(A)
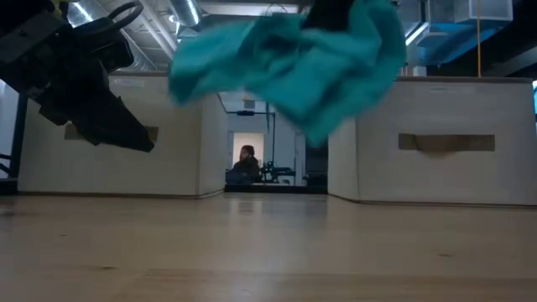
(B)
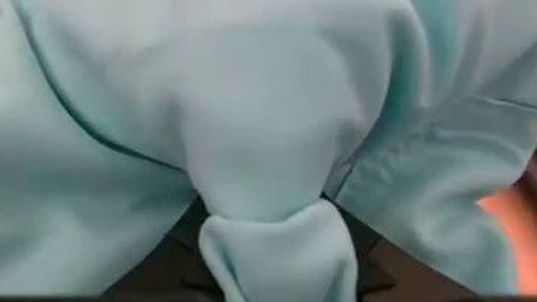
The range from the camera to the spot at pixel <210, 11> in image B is 0.090 m.
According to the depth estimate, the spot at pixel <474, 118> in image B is 0.136 m from the camera.
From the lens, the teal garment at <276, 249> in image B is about 0.077 m away.
